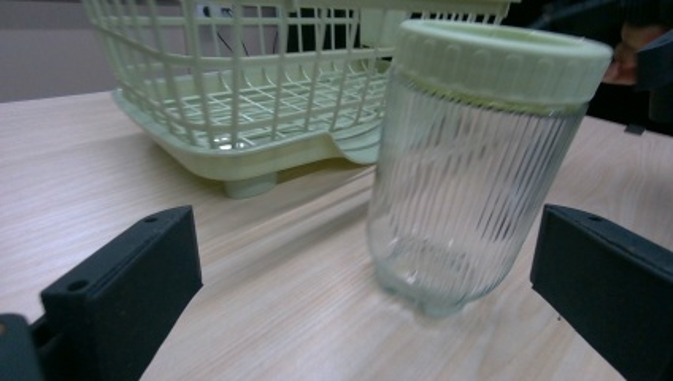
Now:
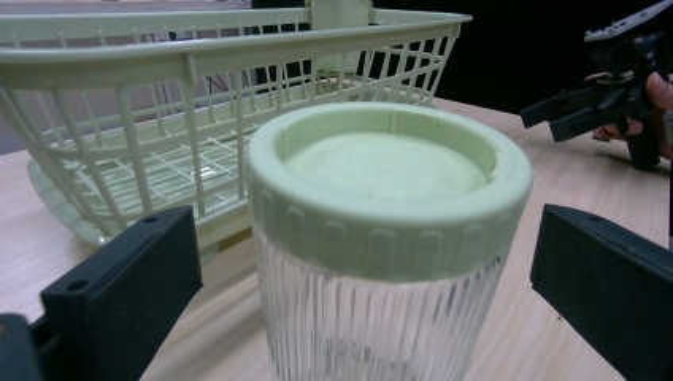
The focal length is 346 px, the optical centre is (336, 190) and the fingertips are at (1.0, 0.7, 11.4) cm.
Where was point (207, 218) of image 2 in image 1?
[277, 142]
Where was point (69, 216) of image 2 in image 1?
[156, 130]
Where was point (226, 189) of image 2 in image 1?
[295, 119]
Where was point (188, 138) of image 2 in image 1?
[277, 63]
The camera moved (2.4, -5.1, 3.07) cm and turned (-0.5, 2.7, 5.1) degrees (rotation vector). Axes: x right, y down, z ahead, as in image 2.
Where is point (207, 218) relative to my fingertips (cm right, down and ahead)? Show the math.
In image 1: (277, 142)
Lens distortion: small
With the camera's turn undone = (277, 142) rotated by (0.5, -2.7, -5.1) degrees = (256, 145)
Shift in y = 145 − 218 = -73 px
Pixels from centre = 145 − 190 = -45 px
Depth = (focal length × move down − pixels from centre × move ahead) / shift = (346 × (-5.1) − (-45) × 3.07) / (-73) = (-1764.6 − (-138.15)) / (-73) = -1626.45 / (-73) = 22.3 cm
Right of the camera = (x − centre x) × depth / focal length = (207 − 336) × 22.3 / 346 = -8.3 cm
Down from the camera = (y − centre y) × depth / focal length = (218 − 190) × 22.3 / 346 = 1.8 cm
Offset = (right, down, depth) − fingertips = (-8.3, 1.8, 22.3) − (1.0, 0.7, 11.4) = (-9.3, 1.1, 10.9) cm
Is that point where the fingertips would close? no
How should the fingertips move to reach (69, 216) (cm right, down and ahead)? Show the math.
In image 1: (156, 130)
Lens distortion: small
With the camera's turn undone = (156, 130) rotated by (0.5, -2.7, -5.1) degrees = (130, 143)
Shift in y = 143 − 216 = -73 px
Pixels from centre = 143 − 190 = -47 px
Depth = (focal length × move down − pixels from centre × move ahead) / shift = (346 × (-5.1) − (-47) × 3.07) / (-73) = (-1764.6 − (-144.29)) / (-73) = -1620.31 / (-73) = 22.2 cm
Right of the camera ≈ -17.4 cm
Down from the camera ≈ 1.7 cm
Offset = (right, down, depth) − fingertips = (-17.4, 1.7, 22.2) − (1.0, 0.7, 11.4) = (-18.4, 1.0, 10.8) cm
Is that point where the fingertips would close? no
